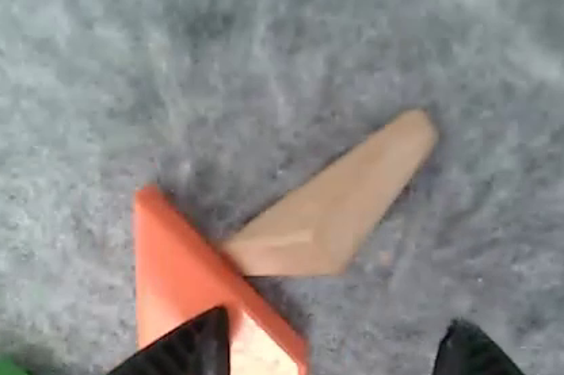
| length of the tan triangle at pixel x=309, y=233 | 4.0cm |
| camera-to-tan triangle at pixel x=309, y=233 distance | 10.0cm |
